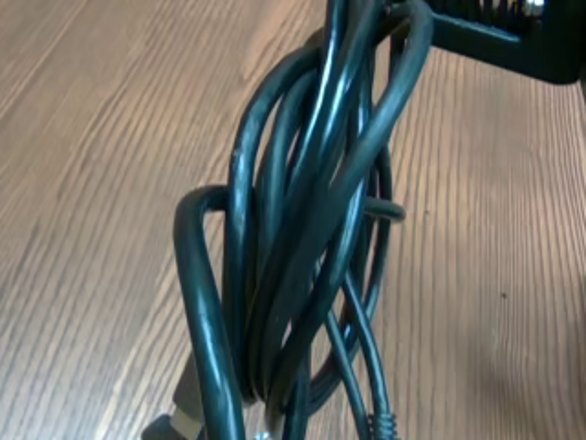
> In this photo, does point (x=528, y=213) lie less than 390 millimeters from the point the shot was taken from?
Nope
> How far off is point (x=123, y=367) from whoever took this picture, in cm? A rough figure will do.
44 centimeters
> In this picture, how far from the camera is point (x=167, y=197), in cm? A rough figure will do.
54 centimeters
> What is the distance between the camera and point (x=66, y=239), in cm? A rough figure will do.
50 centimeters
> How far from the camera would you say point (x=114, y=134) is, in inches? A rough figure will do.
23 inches
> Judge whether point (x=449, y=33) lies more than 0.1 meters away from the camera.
Yep
